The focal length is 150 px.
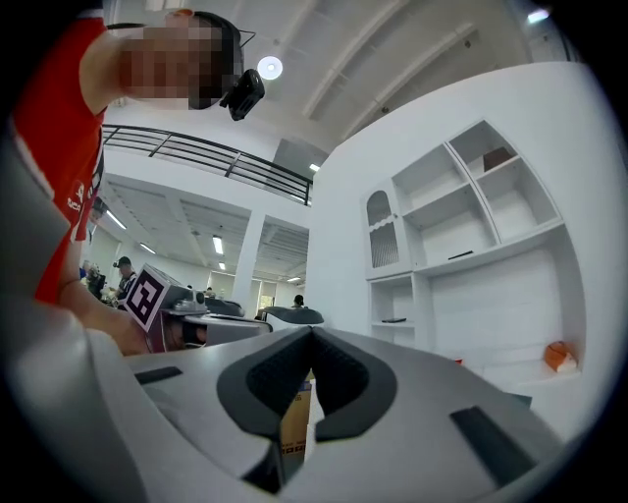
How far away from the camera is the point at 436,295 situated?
0.664 metres

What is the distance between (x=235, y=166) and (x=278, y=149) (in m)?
1.600

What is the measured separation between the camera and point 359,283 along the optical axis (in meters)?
1.185

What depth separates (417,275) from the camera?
63.9cm

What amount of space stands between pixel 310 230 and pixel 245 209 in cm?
100.8

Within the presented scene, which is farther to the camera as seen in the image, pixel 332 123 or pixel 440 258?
pixel 332 123

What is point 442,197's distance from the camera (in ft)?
1.826

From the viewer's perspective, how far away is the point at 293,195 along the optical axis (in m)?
2.579

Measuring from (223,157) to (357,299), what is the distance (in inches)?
117.47

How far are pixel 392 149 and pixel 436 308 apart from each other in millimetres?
1372

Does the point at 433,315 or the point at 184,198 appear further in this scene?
the point at 184,198

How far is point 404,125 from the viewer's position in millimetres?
1053

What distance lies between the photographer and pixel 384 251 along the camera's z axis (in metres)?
0.783

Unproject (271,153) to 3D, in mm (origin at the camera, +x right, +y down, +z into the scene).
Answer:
(-958, -2087, 2813)

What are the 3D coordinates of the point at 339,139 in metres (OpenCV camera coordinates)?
(0.675, -3.202, 3.665)

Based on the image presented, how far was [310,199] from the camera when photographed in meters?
2.746

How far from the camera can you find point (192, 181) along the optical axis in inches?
62.54

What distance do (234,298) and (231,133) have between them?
340.1 cm

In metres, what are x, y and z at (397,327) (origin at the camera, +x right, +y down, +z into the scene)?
(0.518, 0.488, 0.801)

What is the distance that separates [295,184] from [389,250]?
249.5 cm

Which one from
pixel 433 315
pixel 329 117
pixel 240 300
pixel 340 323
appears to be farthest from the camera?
pixel 329 117

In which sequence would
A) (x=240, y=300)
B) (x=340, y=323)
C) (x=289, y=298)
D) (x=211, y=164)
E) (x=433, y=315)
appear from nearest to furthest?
(x=433, y=315)
(x=340, y=323)
(x=240, y=300)
(x=211, y=164)
(x=289, y=298)

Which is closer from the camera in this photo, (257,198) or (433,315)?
(433,315)
